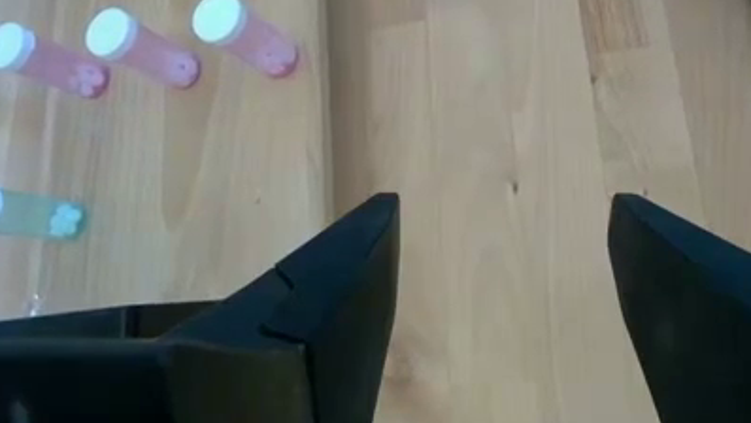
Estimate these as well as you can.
A stop to keep the pink bottle at [19, 53] from being shoved away by the gripper should go on which side of the pink bottle at [19, 53], right or left, in the camera's view? left
Suppose the arm on whichever side of the frame is closer handles the pink bottle at [19, 53]. Is that the right-side arm? no
